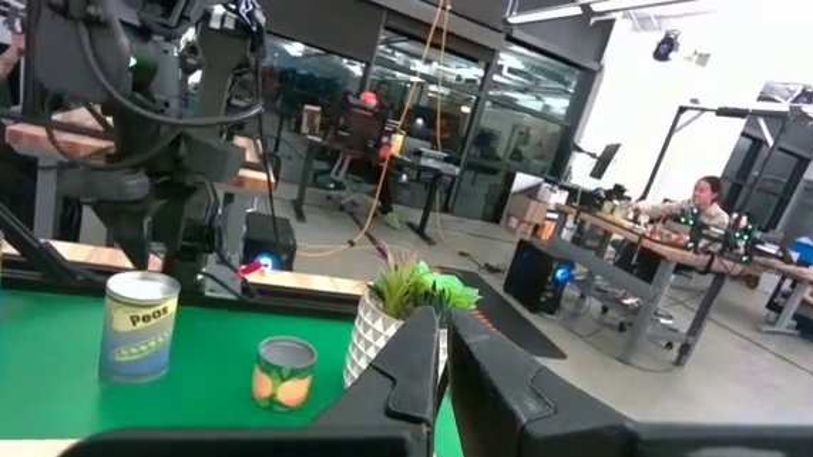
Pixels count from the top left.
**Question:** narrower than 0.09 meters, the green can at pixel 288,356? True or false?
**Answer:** True

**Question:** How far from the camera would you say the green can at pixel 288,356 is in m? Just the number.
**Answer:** 0.498

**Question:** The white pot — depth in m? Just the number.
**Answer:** 0.509

